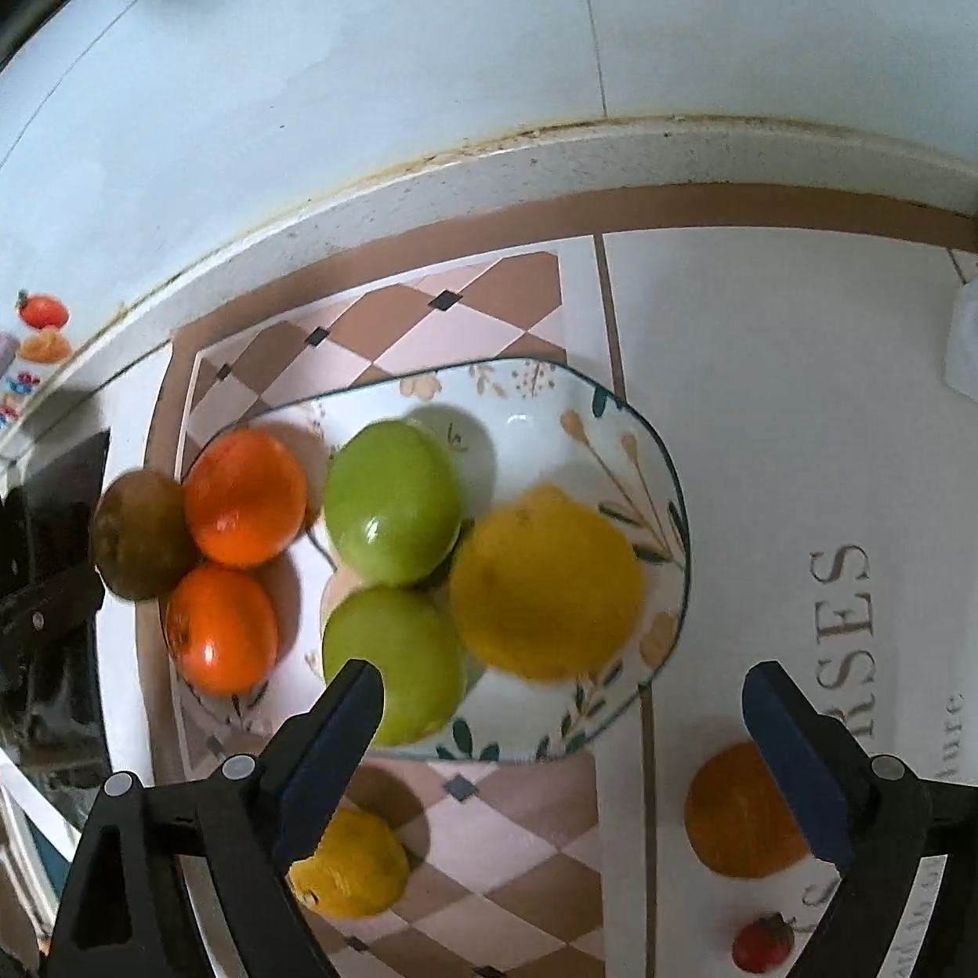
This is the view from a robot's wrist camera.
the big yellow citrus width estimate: 6 cm
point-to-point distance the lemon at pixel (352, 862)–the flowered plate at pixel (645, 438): 21 cm
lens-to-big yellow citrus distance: 13 cm
